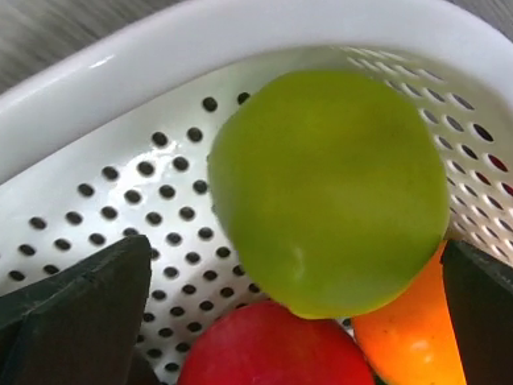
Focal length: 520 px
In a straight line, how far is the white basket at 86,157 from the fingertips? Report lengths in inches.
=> around 3.2 inches
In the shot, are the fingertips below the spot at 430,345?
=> no
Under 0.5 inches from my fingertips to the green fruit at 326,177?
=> no
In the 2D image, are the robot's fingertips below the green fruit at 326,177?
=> yes
